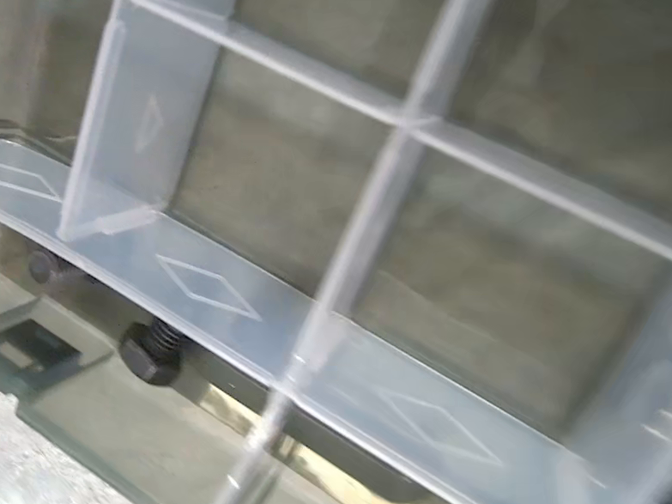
- the surface at 322,158 depth: 18 cm
- the surface at 216,173 z distance from camera: 19 cm
- the surface at 481,297 z distance from camera: 17 cm
